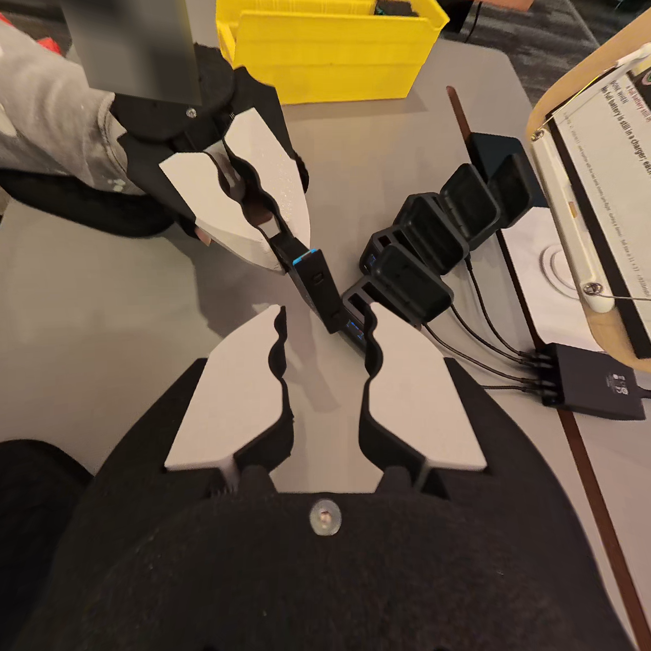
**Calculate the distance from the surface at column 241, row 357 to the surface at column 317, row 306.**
Estimated: 5.8 cm.

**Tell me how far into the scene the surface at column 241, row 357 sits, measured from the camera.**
Somewhere near 9.3 cm.

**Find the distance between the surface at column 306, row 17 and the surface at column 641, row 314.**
I'd say 45.1 cm.

